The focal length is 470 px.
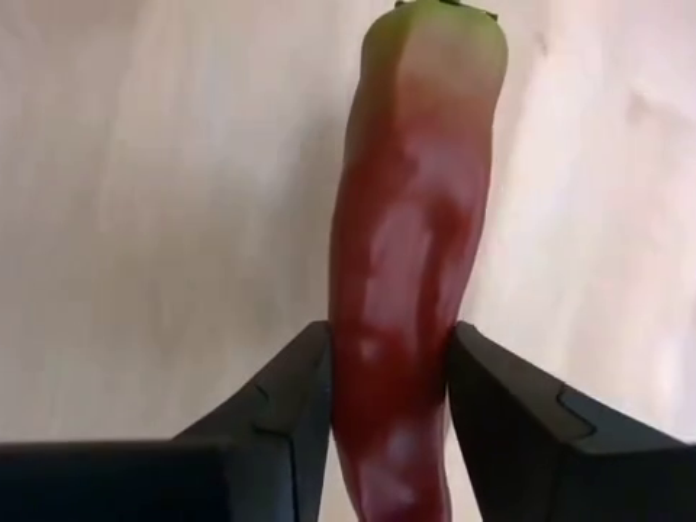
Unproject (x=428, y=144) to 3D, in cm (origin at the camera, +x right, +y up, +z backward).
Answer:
(1.7, 2.5, -9.9)

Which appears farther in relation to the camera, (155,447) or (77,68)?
(77,68)

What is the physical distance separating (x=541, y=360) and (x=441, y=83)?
0.448ft

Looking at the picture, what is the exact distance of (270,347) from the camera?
0.550 ft

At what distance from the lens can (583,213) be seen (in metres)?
0.193

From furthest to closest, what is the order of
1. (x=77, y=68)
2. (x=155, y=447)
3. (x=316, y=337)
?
(x=77, y=68)
(x=316, y=337)
(x=155, y=447)

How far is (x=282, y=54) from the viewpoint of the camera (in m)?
0.161

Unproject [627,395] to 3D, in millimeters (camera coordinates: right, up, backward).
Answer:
(124, -59, -206)

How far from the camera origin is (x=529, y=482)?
0.067 metres

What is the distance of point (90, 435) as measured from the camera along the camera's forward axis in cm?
15.6

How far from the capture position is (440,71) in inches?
3.97

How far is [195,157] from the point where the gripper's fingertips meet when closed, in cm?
9.5

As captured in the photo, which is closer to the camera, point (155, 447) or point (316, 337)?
point (155, 447)

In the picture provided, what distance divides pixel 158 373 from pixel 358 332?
9.4 centimetres

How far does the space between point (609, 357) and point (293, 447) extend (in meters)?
0.186

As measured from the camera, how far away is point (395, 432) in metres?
0.099

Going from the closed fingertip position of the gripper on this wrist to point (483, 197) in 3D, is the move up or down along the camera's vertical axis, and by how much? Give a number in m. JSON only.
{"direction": "up", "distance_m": 0.033}

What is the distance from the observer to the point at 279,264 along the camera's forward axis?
166mm

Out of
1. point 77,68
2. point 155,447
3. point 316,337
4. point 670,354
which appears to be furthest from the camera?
point 670,354

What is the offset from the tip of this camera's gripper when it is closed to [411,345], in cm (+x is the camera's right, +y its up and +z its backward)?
(0.2, 0.1, 1.0)

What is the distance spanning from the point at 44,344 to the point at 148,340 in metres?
0.032

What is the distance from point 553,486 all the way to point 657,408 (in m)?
0.191

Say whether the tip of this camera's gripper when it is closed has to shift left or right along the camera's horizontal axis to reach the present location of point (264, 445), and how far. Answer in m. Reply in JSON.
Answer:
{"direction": "left", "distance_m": 0.020}

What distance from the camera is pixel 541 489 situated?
0.063 meters

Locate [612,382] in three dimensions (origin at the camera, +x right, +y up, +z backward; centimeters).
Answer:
(11.6, -5.3, -20.3)

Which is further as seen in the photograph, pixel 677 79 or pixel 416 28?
pixel 677 79

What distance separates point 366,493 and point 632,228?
16.7cm
